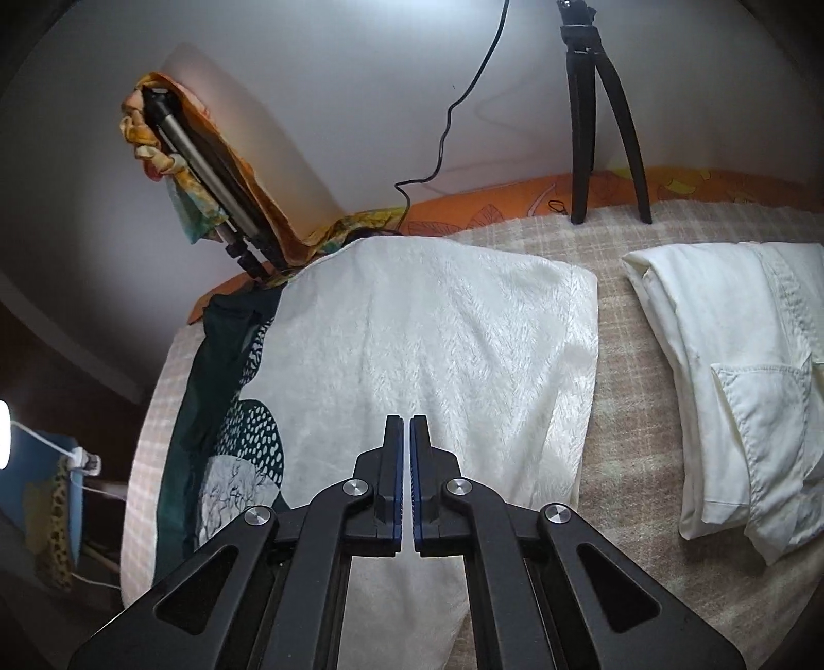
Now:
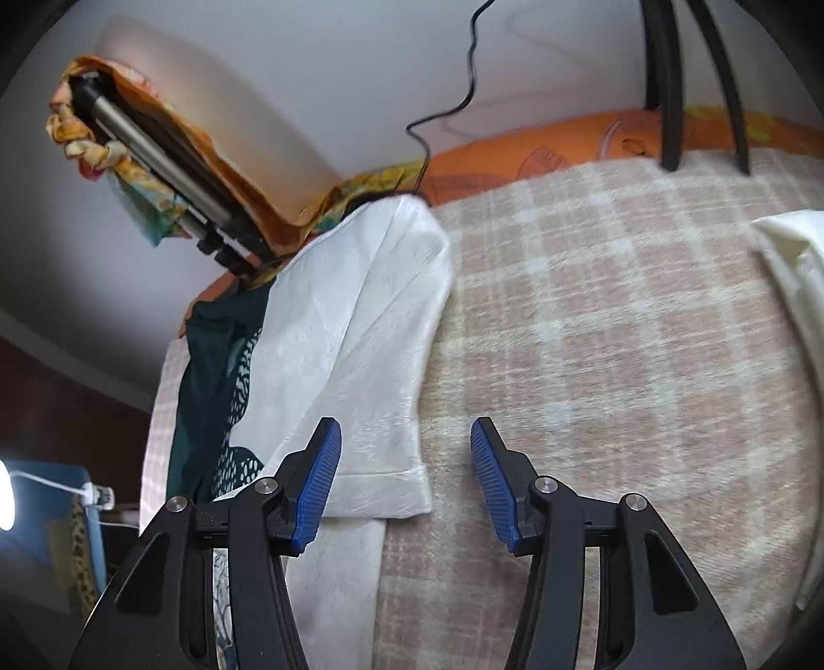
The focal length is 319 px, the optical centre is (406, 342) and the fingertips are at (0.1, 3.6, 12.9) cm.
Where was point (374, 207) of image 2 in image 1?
[367, 237]
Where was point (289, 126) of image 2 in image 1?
[311, 170]
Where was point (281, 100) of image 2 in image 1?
[309, 151]
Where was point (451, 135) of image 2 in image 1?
[428, 190]
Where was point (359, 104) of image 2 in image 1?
[363, 162]
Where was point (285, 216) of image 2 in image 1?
[298, 237]
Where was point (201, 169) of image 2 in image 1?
[240, 191]
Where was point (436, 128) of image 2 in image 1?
[416, 186]
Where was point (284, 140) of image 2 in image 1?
[305, 180]
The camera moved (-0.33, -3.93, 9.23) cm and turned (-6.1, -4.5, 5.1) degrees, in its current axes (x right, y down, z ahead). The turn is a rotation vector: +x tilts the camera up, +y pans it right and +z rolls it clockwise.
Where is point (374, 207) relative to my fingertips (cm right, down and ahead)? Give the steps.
Match in image 1: (367, 237)
Lens distortion: small
With the camera's turn undone = (367, 237) rotated by (6.1, 4.5, -5.1) degrees = (380, 202)
Disparity in x = 380 − 374 = 6 px, too small to triangulate
Depth by eye ≈ 21.6 cm
Right of the camera ≈ -2.4 cm
Down from the camera ≈ -9.8 cm
From the fingertips = (right, down, depth) − fingertips = (-2.4, -9.8, 21.6) − (0.1, 3.6, 12.9) = (-2.5, -13.4, 8.7) cm
Between the fingers? no
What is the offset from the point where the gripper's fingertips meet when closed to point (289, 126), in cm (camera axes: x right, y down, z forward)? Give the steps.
Match in image 1: (311, 170)
Lens distortion: too large to triangulate
Depth by eye ≈ 21.2 cm
Right of the camera ≈ -10.1 cm
Down from the camera ≈ -18.5 cm
From the fingertips = (right, down, depth) − fingertips = (-10.1, -18.5, 21.2) − (0.1, 3.6, 12.9) = (-10.2, -22.1, 8.3) cm
Between the fingers? no
